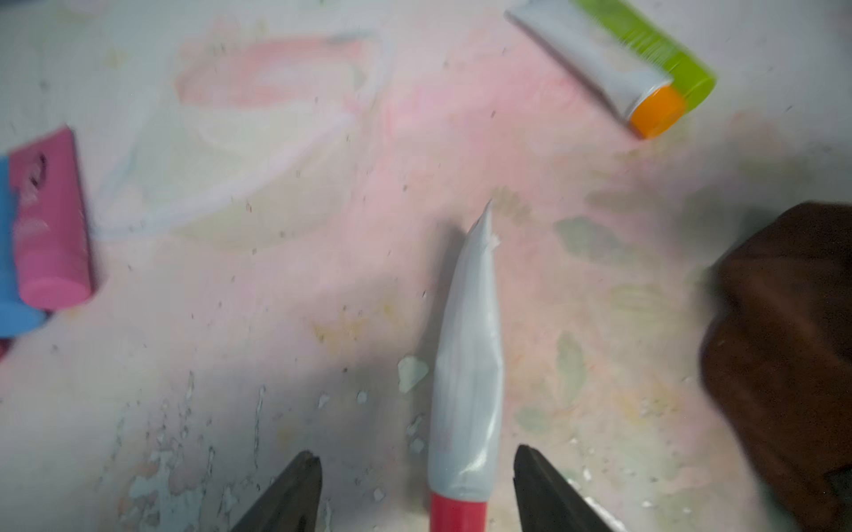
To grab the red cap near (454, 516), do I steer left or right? right
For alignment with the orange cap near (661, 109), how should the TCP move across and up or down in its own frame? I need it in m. right by 0.17 metres / up by 0.09 metres
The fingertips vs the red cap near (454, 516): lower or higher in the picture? higher
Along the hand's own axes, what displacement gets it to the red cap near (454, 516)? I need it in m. right by 0.02 metres / down by 0.06 metres / forward by 0.01 metres
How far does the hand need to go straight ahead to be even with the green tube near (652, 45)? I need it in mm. about 213 millimetres
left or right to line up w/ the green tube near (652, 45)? right
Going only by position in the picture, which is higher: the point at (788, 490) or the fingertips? the fingertips
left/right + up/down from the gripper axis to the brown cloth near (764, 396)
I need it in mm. right by 185 millimetres / down by 36 millimetres
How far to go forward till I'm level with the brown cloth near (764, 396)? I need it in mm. about 52 millimetres
